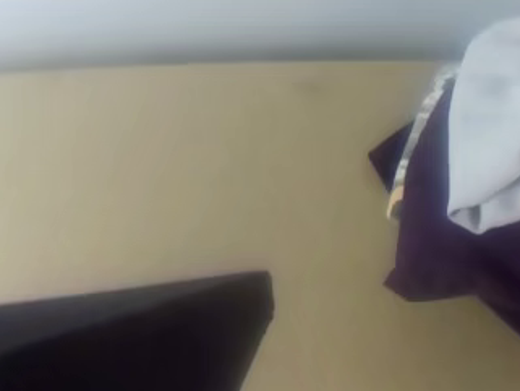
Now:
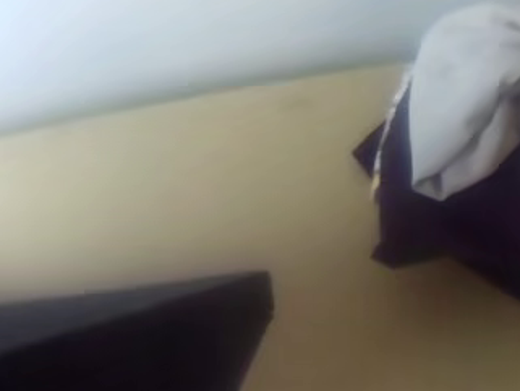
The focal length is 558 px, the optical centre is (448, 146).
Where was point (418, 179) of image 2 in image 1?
[455, 207]
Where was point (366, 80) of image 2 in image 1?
[386, 74]
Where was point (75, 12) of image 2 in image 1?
out of view
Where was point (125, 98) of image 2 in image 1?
[124, 51]
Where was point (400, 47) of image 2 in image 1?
[415, 44]
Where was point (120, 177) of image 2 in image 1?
[106, 141]
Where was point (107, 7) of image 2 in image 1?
out of view
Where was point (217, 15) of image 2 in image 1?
out of view
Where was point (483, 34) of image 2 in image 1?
out of view
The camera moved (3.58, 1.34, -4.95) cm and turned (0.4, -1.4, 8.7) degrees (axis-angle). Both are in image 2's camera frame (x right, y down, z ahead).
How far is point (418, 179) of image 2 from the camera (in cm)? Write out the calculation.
Match in image 1: (455, 207)
Lens distortion: small
With the camera's turn undone = (455, 207) rotated by (-0.4, 1.4, -8.7) degrees = (478, 208)
Shift in x = 478 - 418 = 60 px
Pixels from centre = 478 - 448 = 30 px
Depth = (focal length * move right - pixels from centre * move ahead) / shift = (558 * 3.58 - 30 * (-4.95)) / 60 = (1997.64 - (-148.5)) / 60 = 2146.14 / 60 = 35.8 cm
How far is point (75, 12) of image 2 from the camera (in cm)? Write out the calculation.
Match in image 1: out of view, so can't triangulate
Estimated depth ≈ 55.2 cm
